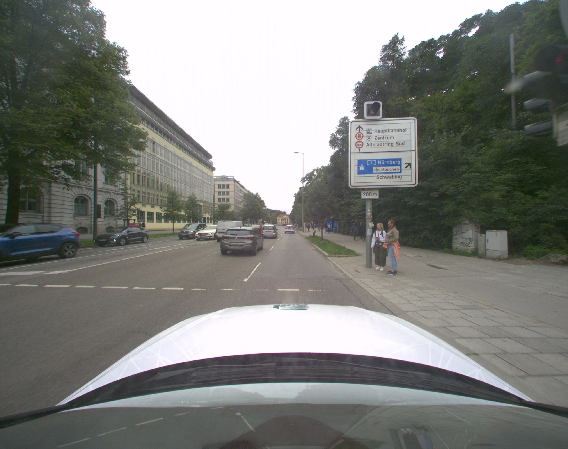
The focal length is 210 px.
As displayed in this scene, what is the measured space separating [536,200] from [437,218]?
12.3ft

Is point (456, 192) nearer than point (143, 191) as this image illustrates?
Yes

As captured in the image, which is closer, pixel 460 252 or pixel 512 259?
pixel 512 259

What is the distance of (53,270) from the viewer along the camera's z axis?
685 centimetres

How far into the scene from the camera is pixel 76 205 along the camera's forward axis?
84.7 feet

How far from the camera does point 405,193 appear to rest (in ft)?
43.0

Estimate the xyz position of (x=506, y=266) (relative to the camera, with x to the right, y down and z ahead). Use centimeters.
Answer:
(740, 144, 721)

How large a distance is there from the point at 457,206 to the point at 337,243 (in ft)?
23.8

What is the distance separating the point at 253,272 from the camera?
6.96 meters

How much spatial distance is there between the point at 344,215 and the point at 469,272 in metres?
23.1

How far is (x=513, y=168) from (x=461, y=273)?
22.4 feet

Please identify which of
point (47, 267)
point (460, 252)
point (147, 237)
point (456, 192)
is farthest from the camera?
point (147, 237)

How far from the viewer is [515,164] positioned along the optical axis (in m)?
9.71

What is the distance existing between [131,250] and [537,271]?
17863 millimetres

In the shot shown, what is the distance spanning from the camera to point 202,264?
7969mm

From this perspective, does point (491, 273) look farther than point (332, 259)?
No

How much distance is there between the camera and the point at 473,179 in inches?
393

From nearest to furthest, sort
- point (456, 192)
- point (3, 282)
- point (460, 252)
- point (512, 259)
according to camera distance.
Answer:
point (3, 282), point (512, 259), point (460, 252), point (456, 192)

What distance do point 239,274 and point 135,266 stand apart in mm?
3952

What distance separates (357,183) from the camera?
301 inches

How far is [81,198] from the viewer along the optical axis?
86.2 feet

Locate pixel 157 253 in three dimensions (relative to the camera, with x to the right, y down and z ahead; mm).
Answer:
(-6573, 1488, 10712)

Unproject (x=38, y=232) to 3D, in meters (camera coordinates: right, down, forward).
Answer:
(-10.62, 0.37, 9.03)
